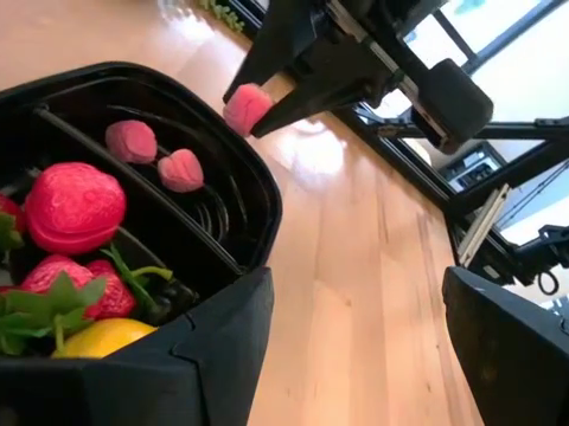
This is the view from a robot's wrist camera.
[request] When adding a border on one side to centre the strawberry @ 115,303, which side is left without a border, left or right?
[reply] right
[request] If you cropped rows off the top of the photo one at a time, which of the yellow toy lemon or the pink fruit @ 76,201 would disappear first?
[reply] the pink fruit
